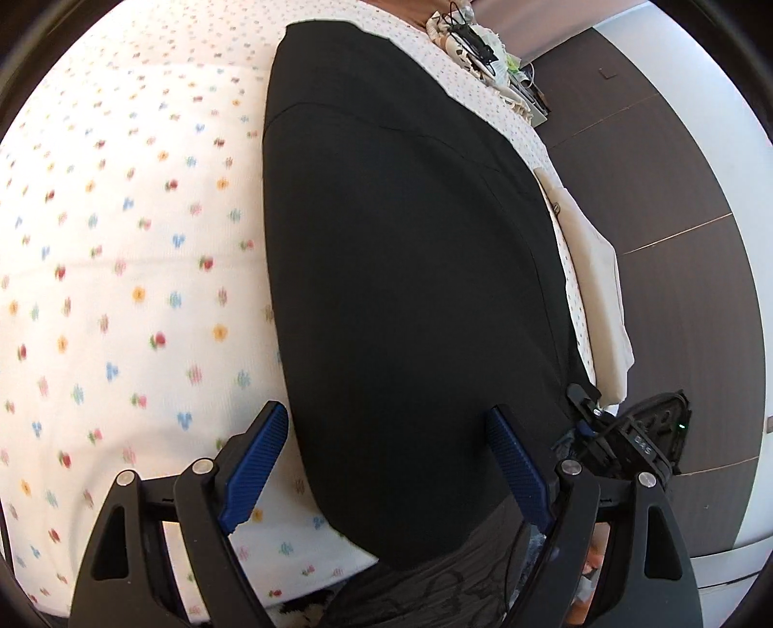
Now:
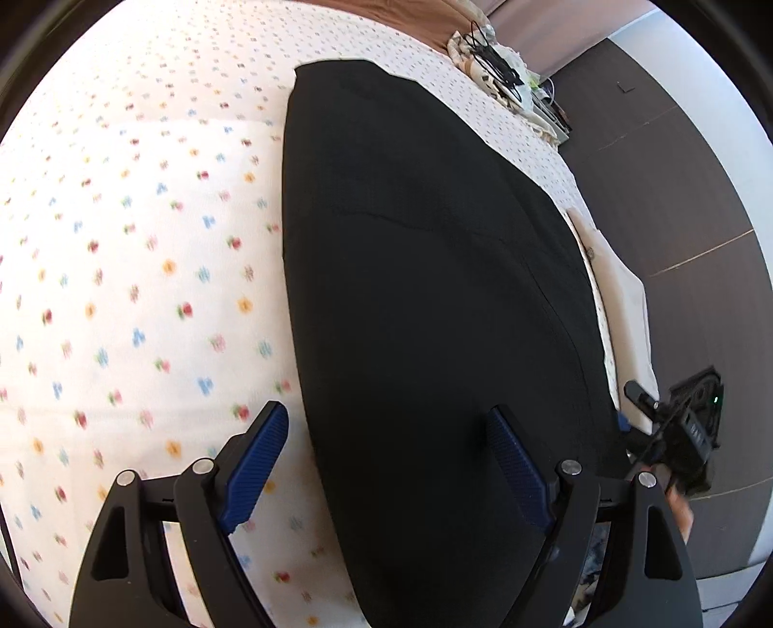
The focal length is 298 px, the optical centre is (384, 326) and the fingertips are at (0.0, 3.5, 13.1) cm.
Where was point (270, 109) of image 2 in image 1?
[257, 59]
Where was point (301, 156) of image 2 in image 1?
[285, 79]
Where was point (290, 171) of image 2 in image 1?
[270, 94]
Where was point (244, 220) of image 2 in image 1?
[230, 131]
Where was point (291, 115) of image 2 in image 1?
[274, 60]
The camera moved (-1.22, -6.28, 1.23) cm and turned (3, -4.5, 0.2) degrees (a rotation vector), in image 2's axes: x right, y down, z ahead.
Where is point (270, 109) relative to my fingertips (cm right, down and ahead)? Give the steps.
In image 1: (257, 59)
Lens distortion: too large to triangulate
Estimated depth ≈ 18.5 cm
Right of the camera ≈ -9.5 cm
Down from the camera ≈ -18.0 cm
From the fingertips = (right, down, depth) - fingertips = (-9.5, -18.0, 18.5) - (0.0, 3.5, 13.1) = (-9.5, -21.5, 5.4) cm
Between the fingers? no
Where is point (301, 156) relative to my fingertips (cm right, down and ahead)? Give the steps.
In image 1: (285, 79)
Lens distortion: too large to triangulate
Estimated depth ≈ 15.0 cm
Right of the camera ≈ -4.9 cm
Down from the camera ≈ -10.0 cm
From the fingertips = (right, down, depth) - fingertips = (-4.9, -10.0, 15.0) - (0.0, 3.5, 13.1) = (-4.9, -13.5, 1.9) cm
Between the fingers? no
